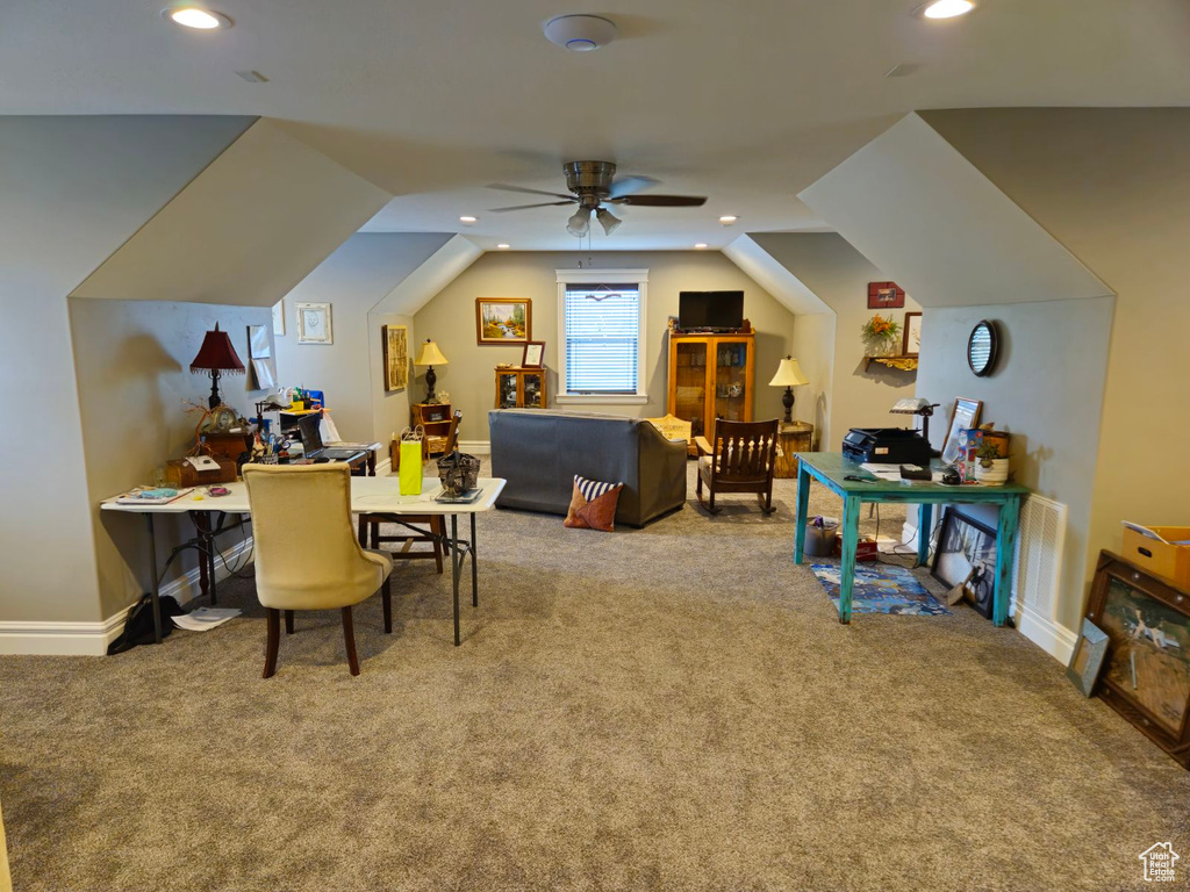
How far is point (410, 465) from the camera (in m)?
3.416
